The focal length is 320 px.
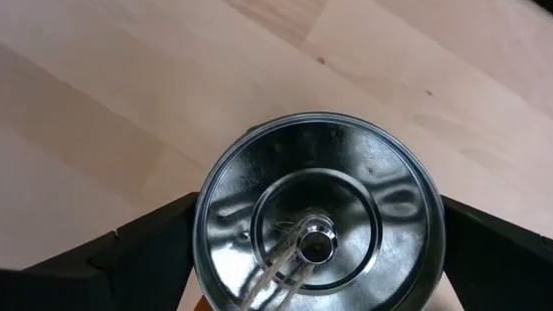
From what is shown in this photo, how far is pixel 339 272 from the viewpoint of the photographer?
95 mm

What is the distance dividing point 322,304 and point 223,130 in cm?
13.6

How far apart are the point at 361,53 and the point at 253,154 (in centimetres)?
13.2

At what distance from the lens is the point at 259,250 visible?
9.5 cm

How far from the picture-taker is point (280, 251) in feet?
0.306

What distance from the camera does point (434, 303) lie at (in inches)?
8.43

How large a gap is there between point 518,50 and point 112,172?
0.884 ft

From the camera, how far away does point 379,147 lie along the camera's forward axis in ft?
0.307

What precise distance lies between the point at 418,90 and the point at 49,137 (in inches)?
9.52

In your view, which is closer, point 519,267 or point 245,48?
point 519,267

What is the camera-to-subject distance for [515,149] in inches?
7.82

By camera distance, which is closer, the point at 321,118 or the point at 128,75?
the point at 321,118

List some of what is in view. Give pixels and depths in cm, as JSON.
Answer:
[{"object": "silver holder", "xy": [318, 233], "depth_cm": 8.8}]

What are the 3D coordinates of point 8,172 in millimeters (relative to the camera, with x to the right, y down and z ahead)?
(-182, 11, 221)

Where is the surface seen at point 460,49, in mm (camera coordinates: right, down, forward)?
(113, -65, 193)

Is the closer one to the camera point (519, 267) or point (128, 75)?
point (519, 267)

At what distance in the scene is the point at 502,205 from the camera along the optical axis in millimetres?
204

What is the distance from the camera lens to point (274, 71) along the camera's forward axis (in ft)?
0.658
